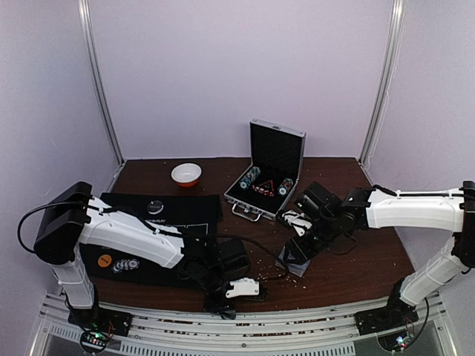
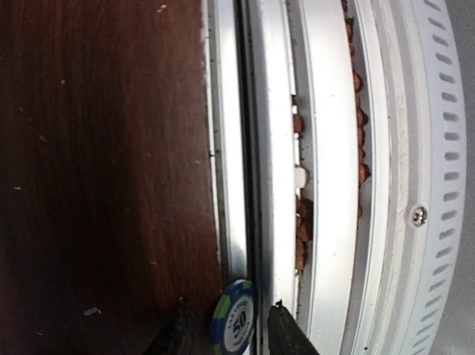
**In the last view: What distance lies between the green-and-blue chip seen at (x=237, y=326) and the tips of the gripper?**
8 mm

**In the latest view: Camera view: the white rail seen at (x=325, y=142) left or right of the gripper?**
Right

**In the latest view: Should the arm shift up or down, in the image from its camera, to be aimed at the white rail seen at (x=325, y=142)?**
Up

